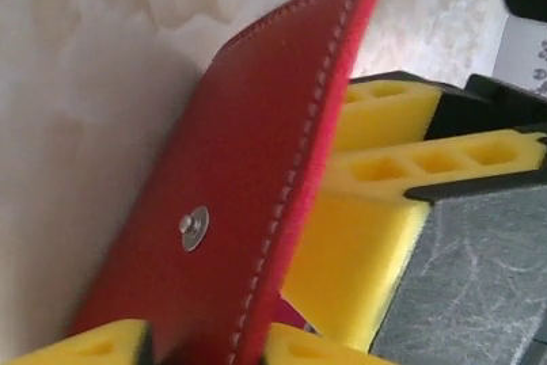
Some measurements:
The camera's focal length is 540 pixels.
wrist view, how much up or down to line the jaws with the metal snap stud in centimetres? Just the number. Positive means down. -1.1
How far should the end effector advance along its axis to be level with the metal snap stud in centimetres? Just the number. 2.2
